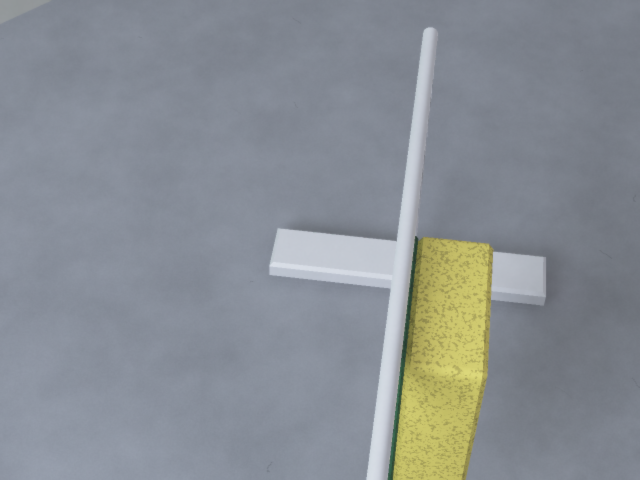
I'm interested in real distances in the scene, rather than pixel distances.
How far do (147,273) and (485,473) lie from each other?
0.751 feet

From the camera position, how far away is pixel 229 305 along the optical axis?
630 mm

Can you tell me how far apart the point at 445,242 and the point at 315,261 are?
0.673ft

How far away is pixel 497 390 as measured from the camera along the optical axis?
593 millimetres

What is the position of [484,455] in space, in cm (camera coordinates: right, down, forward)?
(8.6, 11.2, 56.7)

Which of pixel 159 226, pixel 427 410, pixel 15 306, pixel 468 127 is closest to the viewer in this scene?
pixel 427 410

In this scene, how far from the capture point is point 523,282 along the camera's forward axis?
0.626m

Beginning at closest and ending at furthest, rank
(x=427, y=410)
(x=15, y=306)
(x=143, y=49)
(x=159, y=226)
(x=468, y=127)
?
(x=427, y=410)
(x=15, y=306)
(x=159, y=226)
(x=468, y=127)
(x=143, y=49)

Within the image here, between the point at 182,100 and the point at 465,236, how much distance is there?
220 millimetres

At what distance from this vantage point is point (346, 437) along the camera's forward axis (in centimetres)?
57.4

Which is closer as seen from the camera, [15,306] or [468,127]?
[15,306]

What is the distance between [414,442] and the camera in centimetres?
43.7

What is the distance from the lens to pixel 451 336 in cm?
40.8

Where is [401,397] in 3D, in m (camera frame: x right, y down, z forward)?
(0.031, 0.060, 0.417)

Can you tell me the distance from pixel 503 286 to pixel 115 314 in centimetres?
22.3

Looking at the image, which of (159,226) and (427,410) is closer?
(427,410)

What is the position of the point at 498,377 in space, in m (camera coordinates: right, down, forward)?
(0.098, 0.075, 0.598)

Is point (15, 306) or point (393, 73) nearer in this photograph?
point (15, 306)

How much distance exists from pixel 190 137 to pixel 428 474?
34.0 centimetres

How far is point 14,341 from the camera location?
0.614 metres

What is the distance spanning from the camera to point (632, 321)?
623 mm

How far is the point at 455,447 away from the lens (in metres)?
0.436

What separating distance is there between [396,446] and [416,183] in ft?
0.353
